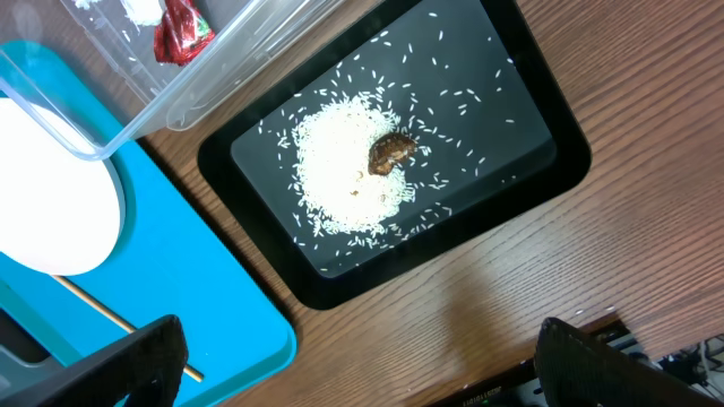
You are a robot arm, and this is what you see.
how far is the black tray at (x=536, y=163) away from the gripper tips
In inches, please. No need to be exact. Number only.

10

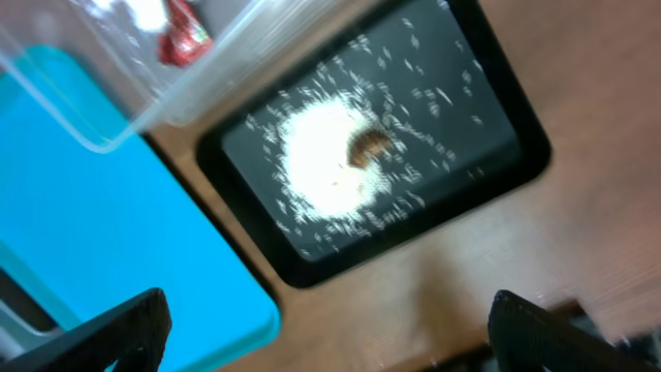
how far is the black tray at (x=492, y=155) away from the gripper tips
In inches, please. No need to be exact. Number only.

10

